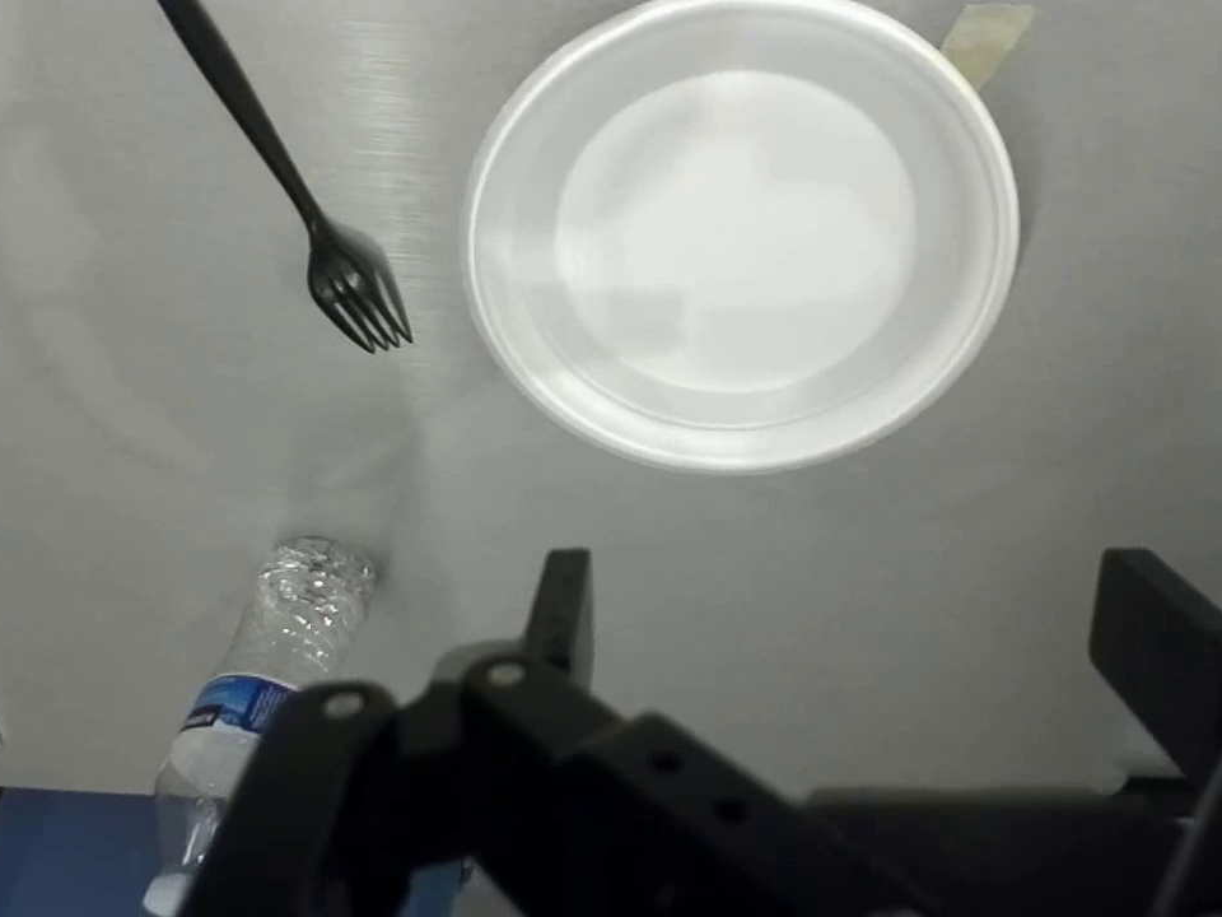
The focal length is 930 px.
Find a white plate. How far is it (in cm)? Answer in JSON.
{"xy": [741, 214], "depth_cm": 38.7}
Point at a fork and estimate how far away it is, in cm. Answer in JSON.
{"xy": [351, 278], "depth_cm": 41.3}
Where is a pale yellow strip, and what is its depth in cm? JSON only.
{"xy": [979, 55], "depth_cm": 34.5}
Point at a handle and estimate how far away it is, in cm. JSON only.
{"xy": [255, 122], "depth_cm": 37.6}
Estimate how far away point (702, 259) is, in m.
0.402
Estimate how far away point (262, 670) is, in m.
0.471
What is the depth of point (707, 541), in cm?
52.7
